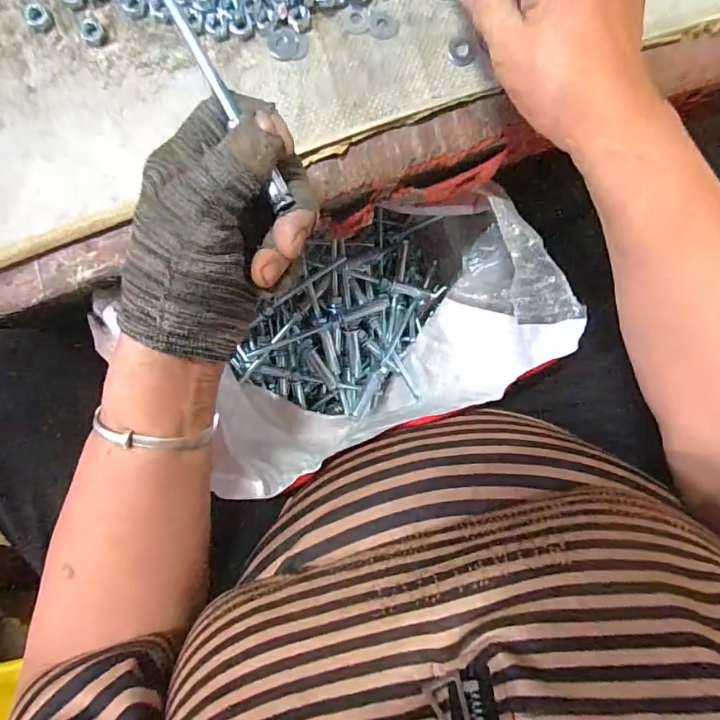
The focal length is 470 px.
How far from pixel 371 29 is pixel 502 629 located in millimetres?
337

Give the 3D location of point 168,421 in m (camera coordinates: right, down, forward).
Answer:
(-0.102, 0.032, 0.242)

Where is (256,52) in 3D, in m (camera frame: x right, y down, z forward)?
(-0.065, -0.193, 0.282)

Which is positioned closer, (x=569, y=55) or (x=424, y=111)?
(x=569, y=55)

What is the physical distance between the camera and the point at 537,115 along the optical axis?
0.253 m

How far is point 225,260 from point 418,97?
0.181m

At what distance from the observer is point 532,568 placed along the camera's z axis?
0.690 ft

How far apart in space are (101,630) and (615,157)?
1.178 feet

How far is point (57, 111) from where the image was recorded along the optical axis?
272 mm

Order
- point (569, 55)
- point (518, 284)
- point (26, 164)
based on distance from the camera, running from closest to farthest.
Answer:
1. point (569, 55)
2. point (26, 164)
3. point (518, 284)

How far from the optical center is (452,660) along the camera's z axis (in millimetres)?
196

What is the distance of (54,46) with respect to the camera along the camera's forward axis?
0.268 m

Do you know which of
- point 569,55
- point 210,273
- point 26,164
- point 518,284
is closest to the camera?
point 210,273

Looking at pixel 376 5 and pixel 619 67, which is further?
pixel 376 5

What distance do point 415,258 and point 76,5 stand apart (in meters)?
0.365

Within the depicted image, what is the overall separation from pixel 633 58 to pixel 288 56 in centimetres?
19.2

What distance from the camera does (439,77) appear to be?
0.300 meters

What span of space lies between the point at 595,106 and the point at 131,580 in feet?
1.116

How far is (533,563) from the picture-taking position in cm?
21.2

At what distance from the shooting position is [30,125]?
27.0 centimetres

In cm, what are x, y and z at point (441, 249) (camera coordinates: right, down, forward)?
(9.0, -12.5, 53.0)

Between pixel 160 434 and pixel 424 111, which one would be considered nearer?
pixel 160 434

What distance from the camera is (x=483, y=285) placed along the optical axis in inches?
16.83
